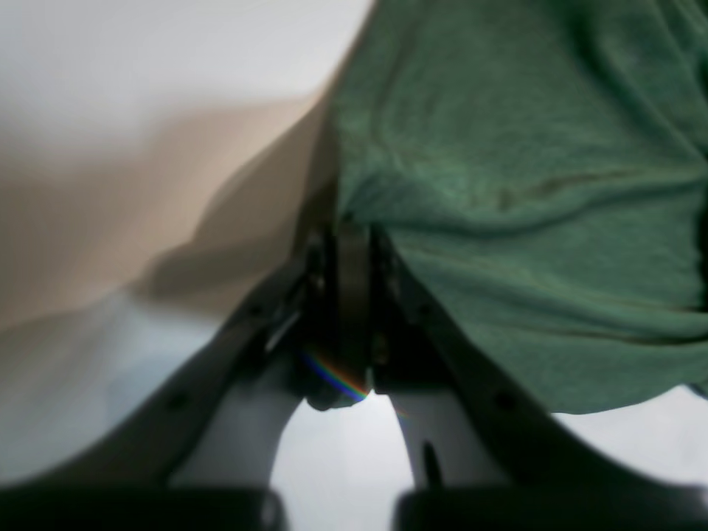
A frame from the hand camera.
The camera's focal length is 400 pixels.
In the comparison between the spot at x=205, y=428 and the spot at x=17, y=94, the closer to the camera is the spot at x=205, y=428.
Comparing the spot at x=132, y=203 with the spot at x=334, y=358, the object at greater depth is the spot at x=132, y=203.
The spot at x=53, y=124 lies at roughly 4.7 in from the camera.
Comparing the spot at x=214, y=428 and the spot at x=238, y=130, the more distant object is the spot at x=238, y=130.
